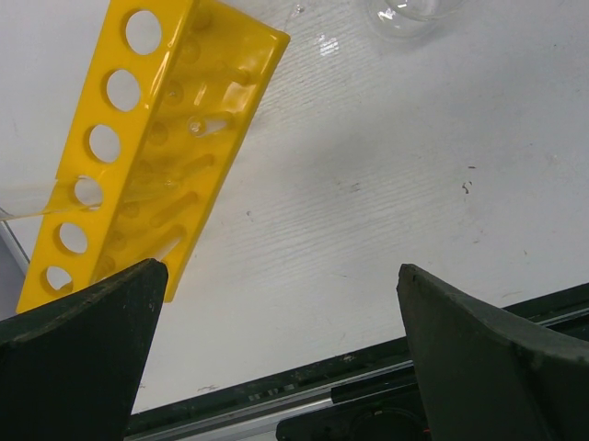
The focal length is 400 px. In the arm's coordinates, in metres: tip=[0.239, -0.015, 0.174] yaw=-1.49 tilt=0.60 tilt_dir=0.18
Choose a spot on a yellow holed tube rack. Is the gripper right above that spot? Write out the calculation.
Yellow holed tube rack: at (202, 77)
Going straight down, the gripper lands at: (304, 186)
Error right in the image ~ -0.072 m
Error up in the image ~ 0.079 m
Image right, in the arm's axes = (cos(yaw), sin(yaw)) = (cos(-1.49), sin(-1.49)) = (0.081, -0.997)
Image up, in the arm's axes = (-sin(yaw), cos(yaw)) = (0.997, 0.081)
Move = error right * image right + error up * image up = -0.072 * (0.081, -0.997) + 0.079 * (0.997, 0.081) = (0.073, 0.078) m
Goal = tip + move = (0.239, -0.015) + (0.073, 0.078) = (0.312, 0.063) m
Length of the move = sqrt(0.073**2 + 0.078**2) = 0.107 m
Lined up (within 0.02 m)? 0.107 >= 0.02, so no
